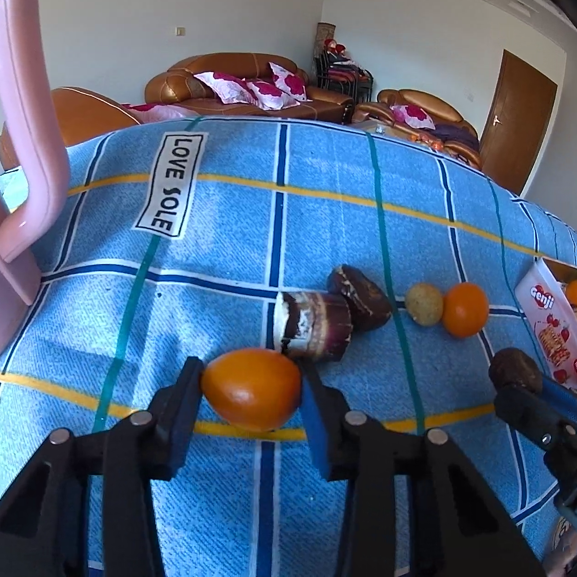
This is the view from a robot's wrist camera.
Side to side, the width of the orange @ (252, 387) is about 3.7 cm.
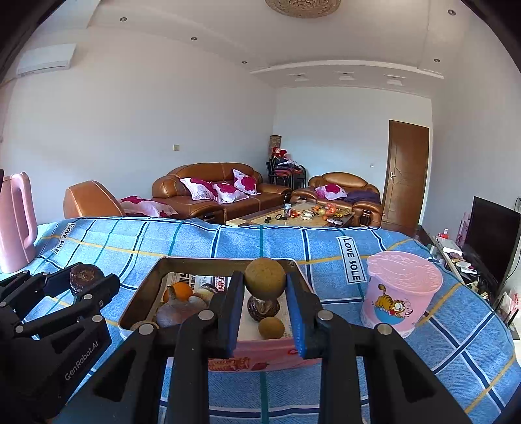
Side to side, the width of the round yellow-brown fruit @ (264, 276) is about 2.4 cm.
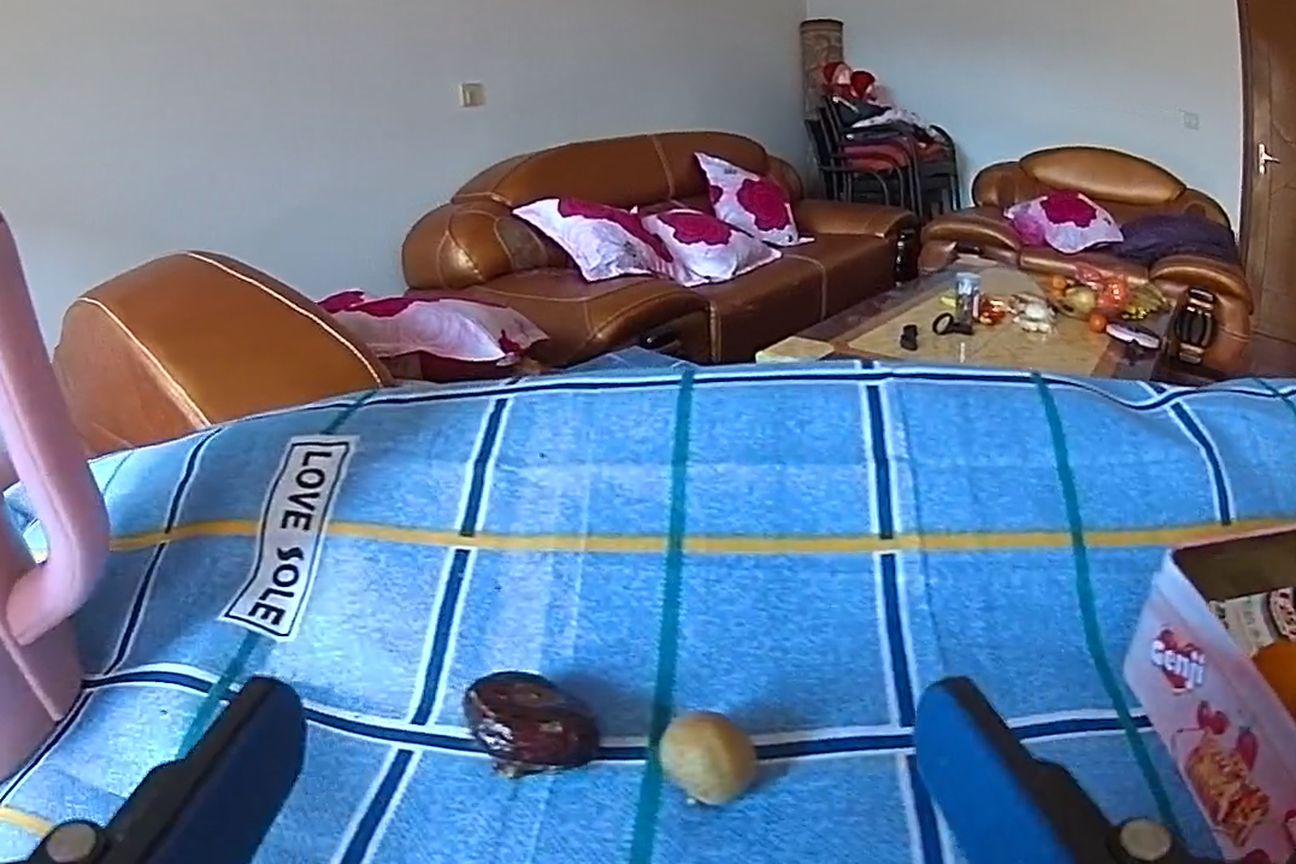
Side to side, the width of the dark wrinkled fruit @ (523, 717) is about 3.5 cm.
